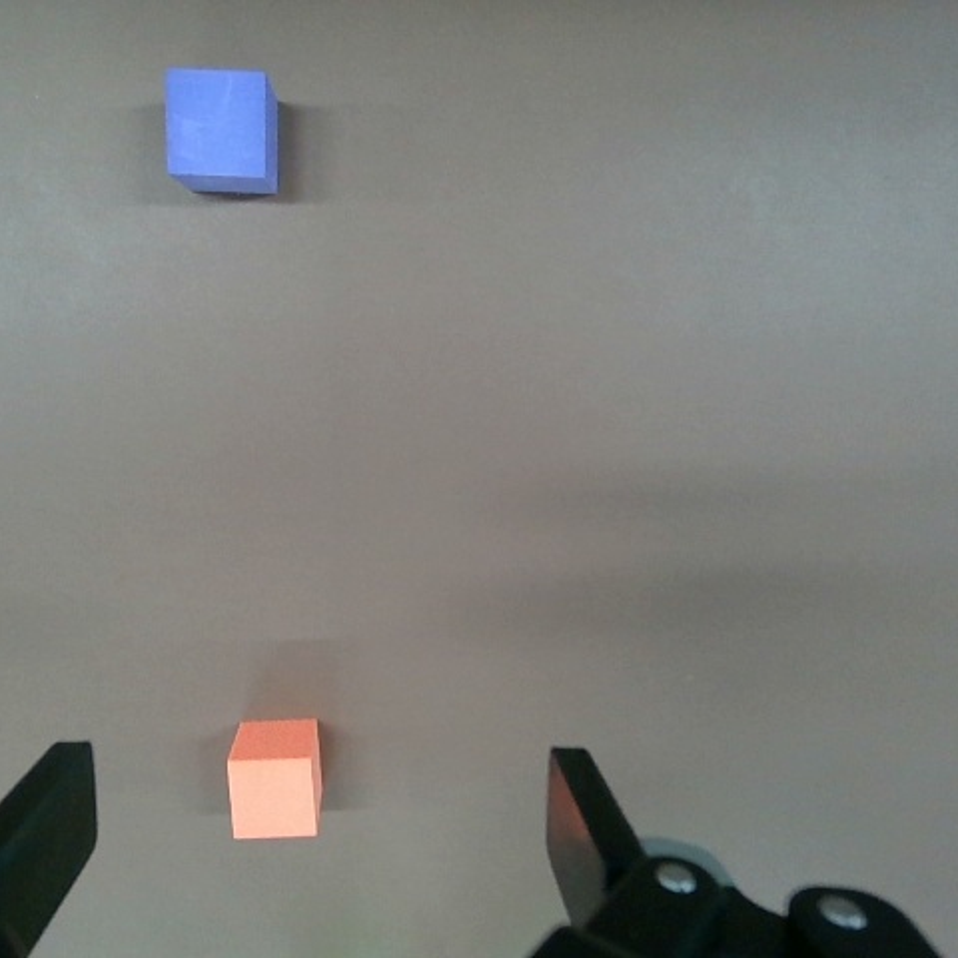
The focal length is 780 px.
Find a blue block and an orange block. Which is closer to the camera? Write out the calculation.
Blue block: at (222, 110), depth ~ 45.4 cm
Orange block: at (276, 757), depth ~ 54.7 cm
Compare the depths: 45.4 < 54.7
Closer to the camera: blue block
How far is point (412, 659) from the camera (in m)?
0.588
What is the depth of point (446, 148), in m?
0.518
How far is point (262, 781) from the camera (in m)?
0.546
